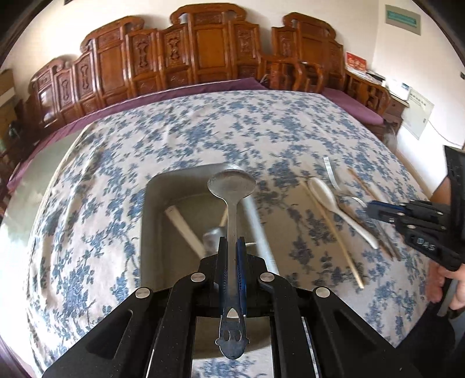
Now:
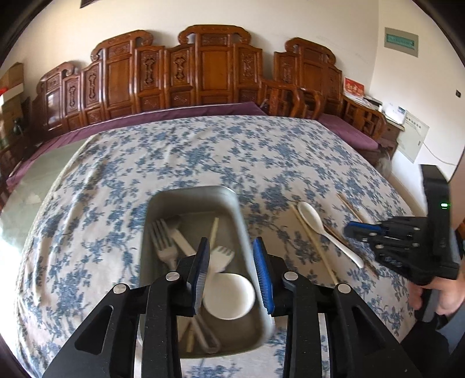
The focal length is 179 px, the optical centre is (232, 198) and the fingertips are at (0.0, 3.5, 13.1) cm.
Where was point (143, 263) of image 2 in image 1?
[145, 253]
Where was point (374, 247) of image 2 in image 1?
[404, 227]
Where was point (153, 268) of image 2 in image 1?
[157, 258]
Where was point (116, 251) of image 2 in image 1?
[118, 242]
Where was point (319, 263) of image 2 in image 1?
[334, 243]
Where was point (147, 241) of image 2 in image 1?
[149, 229]
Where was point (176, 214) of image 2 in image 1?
[178, 197]
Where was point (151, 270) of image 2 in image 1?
[154, 262]
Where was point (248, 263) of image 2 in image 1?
[258, 246]
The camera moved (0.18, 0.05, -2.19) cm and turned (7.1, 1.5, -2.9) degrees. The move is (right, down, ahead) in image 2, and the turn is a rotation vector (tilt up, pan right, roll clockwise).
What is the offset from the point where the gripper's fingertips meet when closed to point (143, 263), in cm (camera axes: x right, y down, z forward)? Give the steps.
Same point in image 1: (145, 253)
Lens distortion: too large to triangulate
Depth by eye ~ 16.8 cm
Right of the camera ~ -9.7 cm
Down from the camera ~ 7.1 cm
From the fingertips = (right, down, depth) - fingertips = (-9.7, 7.1, 16.8) - (0.0, 3.5, 13.1) = (-9.7, 3.6, 3.7) cm
If I closed now, would that point be between the fingertips? no
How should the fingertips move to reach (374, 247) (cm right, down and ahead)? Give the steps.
Same point in image 1: (404, 227)
Lens distortion: too large to triangulate
Depth by eye ~ 15.1 cm
Right of the camera ~ 16.2 cm
Down from the camera ~ 5.6 cm
From the fingertips = (right, down, depth) - fingertips = (16.2, 5.6, 15.1) - (0.0, 3.5, 13.1) = (16.2, 2.1, 2.0) cm
If I closed now, would that point be between the fingertips? no
